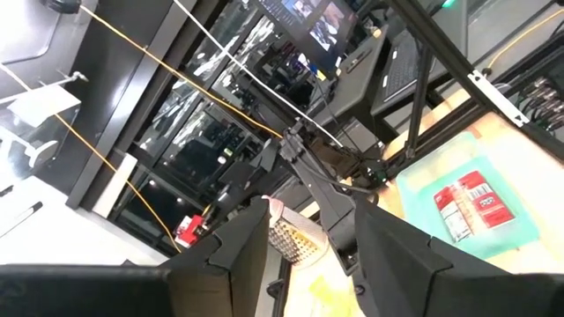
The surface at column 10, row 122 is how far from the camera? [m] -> 3.093
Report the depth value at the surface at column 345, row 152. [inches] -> 30.4
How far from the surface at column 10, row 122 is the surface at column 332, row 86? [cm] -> 366.7
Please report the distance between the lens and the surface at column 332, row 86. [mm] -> 1368
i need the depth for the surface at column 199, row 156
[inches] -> 159.5
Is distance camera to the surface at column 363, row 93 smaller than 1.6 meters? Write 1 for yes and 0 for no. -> 1
